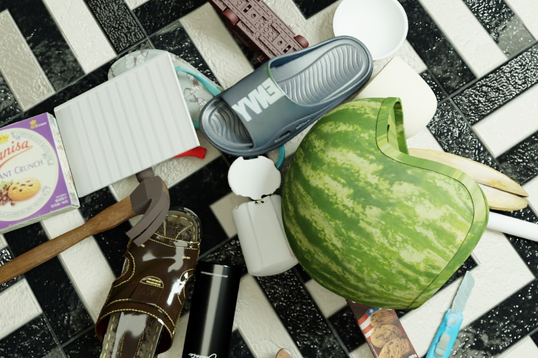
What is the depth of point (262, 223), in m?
0.778
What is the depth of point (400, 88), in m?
0.798
